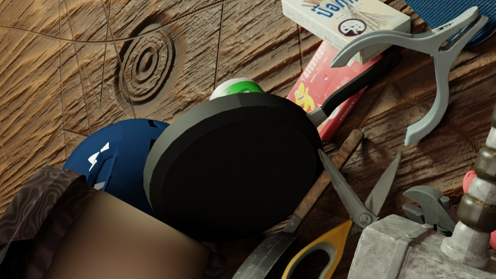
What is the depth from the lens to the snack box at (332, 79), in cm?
68.4
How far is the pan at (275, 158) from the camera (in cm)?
63.7
